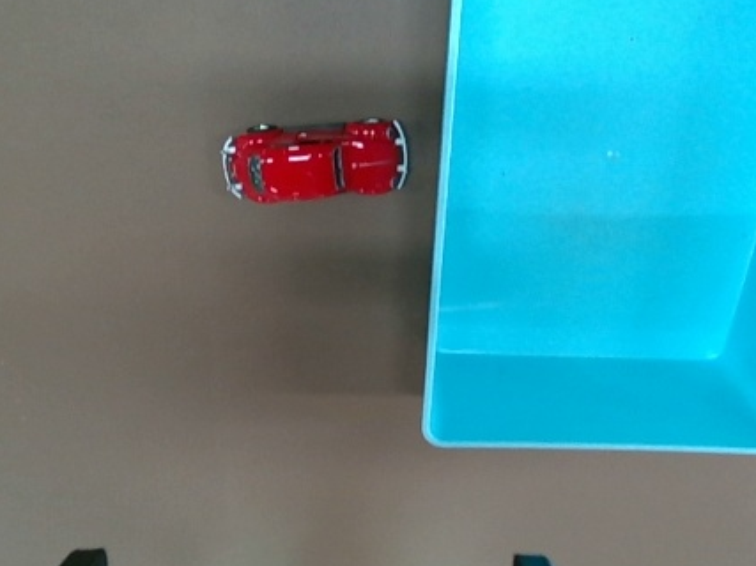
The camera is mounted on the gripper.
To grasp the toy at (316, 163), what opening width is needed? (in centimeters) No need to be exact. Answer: Looks like 4 centimeters.
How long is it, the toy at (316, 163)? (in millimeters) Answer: Looks like 117 millimeters.
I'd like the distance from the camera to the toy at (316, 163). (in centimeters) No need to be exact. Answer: Roughly 41 centimeters.
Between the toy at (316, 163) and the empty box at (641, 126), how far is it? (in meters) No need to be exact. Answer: Best guess: 0.21 meters.
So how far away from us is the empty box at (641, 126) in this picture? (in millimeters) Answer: Its depth is about 436 millimeters.
